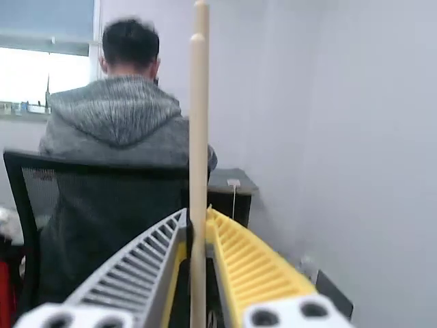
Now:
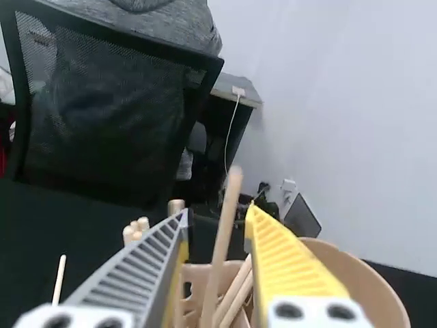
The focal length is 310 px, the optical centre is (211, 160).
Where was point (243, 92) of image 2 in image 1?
[238, 182]
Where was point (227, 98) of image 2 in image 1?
[224, 191]
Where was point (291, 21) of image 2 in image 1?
[266, 114]
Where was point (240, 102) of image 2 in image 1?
[237, 193]
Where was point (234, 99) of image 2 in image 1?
[231, 191]
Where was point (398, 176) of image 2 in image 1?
[408, 237]
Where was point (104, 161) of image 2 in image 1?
hidden
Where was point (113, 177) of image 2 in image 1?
hidden
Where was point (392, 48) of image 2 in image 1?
[360, 119]
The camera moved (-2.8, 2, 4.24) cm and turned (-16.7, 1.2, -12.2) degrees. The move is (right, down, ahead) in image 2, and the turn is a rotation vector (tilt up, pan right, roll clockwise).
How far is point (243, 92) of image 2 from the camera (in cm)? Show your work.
Same point in image 1: (238, 182)
Lens distortion: small
Without the rotation = (238, 182) rotated by (16.7, -1.2, 12.2) degrees = (236, 96)
Shift in x = 236 - 243 = -7 px, too small to triangulate
Depth by eye ~ 146.9 cm
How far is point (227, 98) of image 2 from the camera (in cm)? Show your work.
Same point in image 1: (224, 191)
Lens distortion: small
Without the rotation = (224, 191) rotated by (16.7, -1.2, 12.2) degrees = (220, 102)
Shift in x = 220 - 227 = -7 px, too small to triangulate
Depth by eye ~ 141.6 cm
